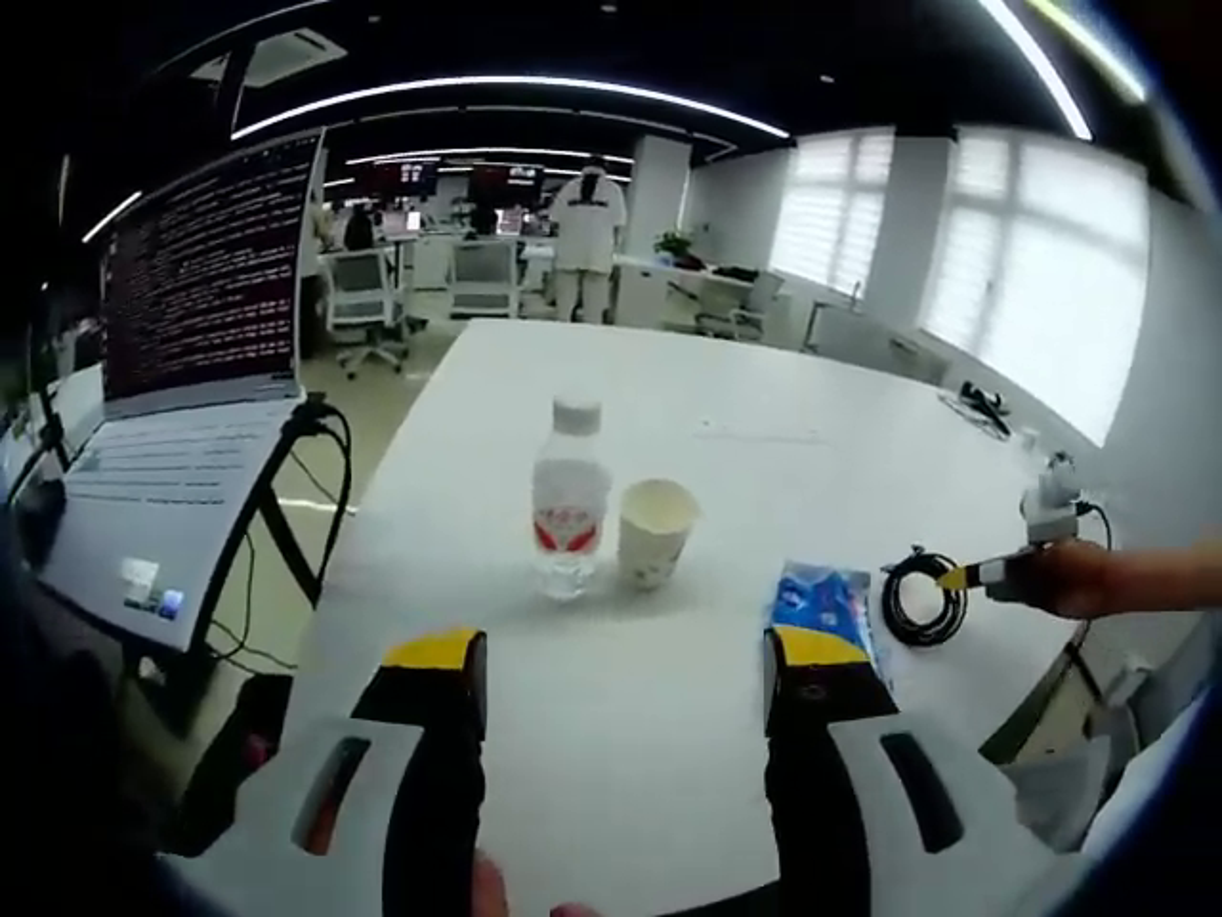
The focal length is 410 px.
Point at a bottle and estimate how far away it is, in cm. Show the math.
Pixel: (569, 476)
Endpoints: (533, 499), (606, 499)
Size in pixels = 606 − 533 = 73 px
Actual size ≈ 5.1 cm
Distance from the camera = focal length × actual size / size in pixels = 410 × 5.1 / 73 = 28.6 cm
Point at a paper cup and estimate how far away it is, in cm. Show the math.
Pixel: (659, 511)
Endpoints: (628, 579), (670, 481)
Size in pixels = √((670 − 628)² + (579 − 481)²) = 107 px
Actual size ≈ 9.5 cm
Distance from the camera = focal length × actual size / size in pixels = 410 × 9.5 / 107 = 36.4 cm
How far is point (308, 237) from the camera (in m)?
1.778
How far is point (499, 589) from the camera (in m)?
0.332
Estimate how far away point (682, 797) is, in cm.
19.7
